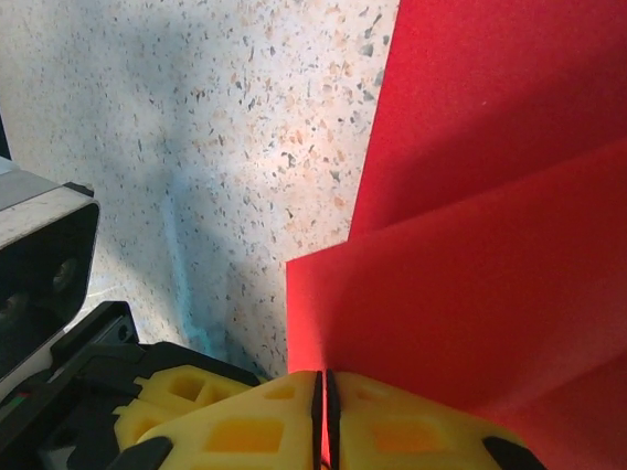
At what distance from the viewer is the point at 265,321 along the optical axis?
0.148 m

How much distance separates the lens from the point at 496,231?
74mm

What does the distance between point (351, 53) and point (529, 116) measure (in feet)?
0.138

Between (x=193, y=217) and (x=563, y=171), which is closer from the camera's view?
(x=563, y=171)

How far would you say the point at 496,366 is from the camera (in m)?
0.082

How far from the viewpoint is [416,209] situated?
3.48 inches

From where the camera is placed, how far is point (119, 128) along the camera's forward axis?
21.0 centimetres

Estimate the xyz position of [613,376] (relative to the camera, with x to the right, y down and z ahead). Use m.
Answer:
(0.049, 0.023, 0.069)

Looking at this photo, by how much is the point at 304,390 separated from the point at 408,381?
0.091 ft

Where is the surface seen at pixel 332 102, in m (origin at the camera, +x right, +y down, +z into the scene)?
(0.005, -0.031, 0.101)

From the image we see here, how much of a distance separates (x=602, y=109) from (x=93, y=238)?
124 millimetres

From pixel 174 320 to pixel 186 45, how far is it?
128mm

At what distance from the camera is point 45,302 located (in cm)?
11.4

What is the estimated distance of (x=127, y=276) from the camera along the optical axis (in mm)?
255

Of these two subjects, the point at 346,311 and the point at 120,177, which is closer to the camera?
the point at 346,311

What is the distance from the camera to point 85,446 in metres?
0.114

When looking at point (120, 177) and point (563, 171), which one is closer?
point (563, 171)
